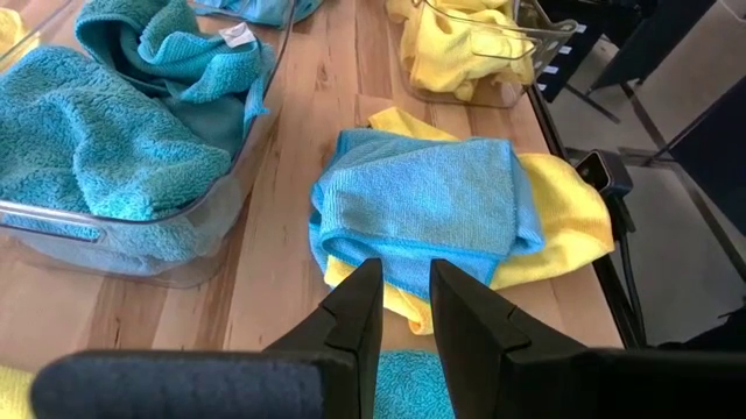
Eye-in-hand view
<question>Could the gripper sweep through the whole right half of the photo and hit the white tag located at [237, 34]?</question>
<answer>no</answer>
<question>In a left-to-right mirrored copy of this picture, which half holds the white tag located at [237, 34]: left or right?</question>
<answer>right</answer>
